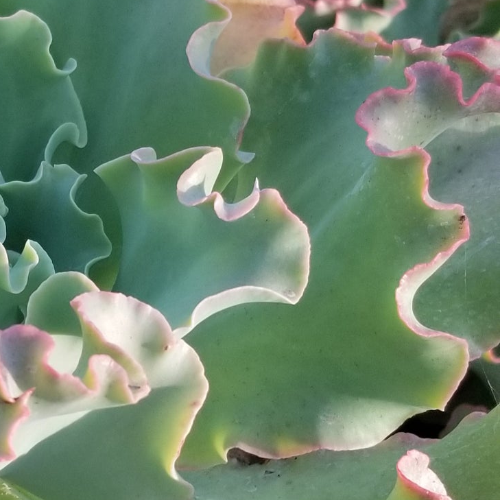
Let me know the depth of the ruffled succulent leaf at [332, 276]. Measure in centimetres.
66.3
